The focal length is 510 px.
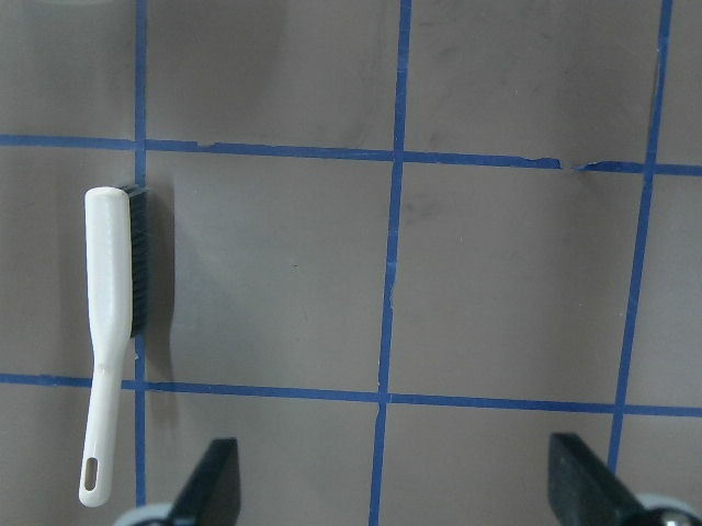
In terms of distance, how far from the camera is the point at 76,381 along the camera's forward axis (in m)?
0.512

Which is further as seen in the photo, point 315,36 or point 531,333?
point 531,333

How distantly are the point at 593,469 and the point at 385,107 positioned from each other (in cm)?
40.0

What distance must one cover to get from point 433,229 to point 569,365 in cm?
19.3

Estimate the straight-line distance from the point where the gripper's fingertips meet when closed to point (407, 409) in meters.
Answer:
0.365

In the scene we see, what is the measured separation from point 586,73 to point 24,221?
21.71 inches

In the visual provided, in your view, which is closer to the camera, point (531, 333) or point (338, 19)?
point (338, 19)

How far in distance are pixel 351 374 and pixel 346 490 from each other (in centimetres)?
12.5

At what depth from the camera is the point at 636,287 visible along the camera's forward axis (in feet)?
1.615

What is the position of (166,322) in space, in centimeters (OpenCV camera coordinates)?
(-19.0, 6.3, 50.2)

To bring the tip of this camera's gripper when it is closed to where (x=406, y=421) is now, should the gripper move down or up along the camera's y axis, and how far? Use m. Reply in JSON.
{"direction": "down", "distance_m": 0.104}

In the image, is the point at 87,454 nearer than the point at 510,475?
Yes

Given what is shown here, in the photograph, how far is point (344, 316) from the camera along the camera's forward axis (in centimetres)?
49.9

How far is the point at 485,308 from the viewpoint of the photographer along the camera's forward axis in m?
0.497

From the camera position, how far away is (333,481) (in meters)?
0.522

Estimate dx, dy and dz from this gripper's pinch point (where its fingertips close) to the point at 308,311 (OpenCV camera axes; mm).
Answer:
(-59, -8, 340)

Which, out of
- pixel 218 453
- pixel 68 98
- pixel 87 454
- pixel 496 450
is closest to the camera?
pixel 218 453

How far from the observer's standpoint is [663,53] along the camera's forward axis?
1.517 feet

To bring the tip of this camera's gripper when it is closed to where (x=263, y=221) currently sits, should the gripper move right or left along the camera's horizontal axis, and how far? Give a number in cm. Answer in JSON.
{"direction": "left", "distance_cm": 10.1}

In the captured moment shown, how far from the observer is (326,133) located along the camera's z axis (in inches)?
18.75

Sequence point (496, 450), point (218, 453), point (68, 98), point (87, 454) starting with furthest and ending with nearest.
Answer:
1. point (496, 450)
2. point (68, 98)
3. point (87, 454)
4. point (218, 453)

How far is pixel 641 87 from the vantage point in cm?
46.7

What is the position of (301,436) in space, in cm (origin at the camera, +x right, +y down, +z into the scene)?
(-5.7, 18.1, 51.6)

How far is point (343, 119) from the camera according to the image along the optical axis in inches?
18.68

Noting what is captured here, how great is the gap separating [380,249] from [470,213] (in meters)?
0.093

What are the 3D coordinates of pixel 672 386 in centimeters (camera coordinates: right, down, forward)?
(31.5, 12.7, 50.5)

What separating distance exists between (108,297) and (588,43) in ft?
1.603
